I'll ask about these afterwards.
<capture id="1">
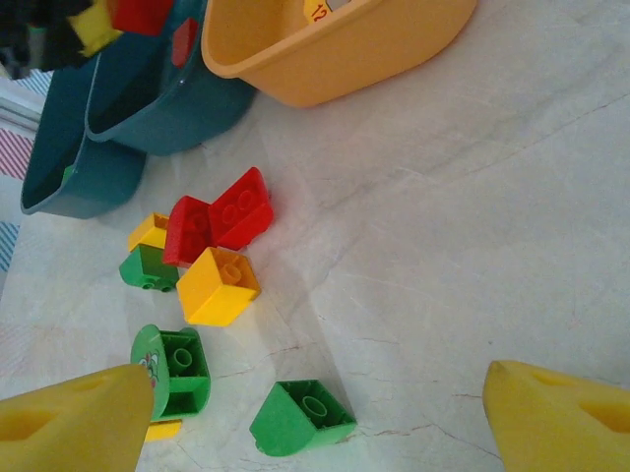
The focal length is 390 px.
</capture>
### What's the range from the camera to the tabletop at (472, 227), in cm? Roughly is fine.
17 cm

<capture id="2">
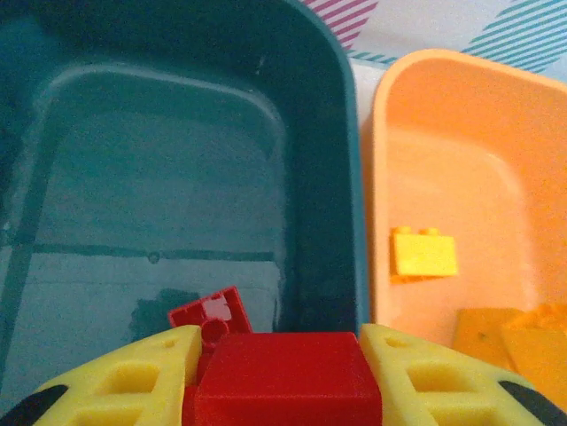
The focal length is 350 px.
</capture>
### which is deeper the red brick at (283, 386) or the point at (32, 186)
the point at (32, 186)

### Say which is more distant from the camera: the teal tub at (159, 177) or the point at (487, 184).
the point at (487, 184)

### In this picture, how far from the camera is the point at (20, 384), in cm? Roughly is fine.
15 cm

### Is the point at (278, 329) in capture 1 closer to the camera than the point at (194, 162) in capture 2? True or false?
false

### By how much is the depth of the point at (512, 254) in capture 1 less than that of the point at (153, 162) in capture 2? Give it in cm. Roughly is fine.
3 cm

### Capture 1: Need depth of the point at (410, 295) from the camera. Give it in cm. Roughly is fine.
18 cm

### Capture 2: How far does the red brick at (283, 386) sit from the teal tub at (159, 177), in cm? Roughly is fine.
15 cm

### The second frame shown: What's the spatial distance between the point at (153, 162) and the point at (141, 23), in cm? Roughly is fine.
7 cm

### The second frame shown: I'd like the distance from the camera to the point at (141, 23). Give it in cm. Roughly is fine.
17 cm

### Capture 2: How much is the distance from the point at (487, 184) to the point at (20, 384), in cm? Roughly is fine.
29 cm

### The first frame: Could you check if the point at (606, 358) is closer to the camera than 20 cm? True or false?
true

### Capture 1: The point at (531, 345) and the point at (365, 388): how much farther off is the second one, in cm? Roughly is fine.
4 cm

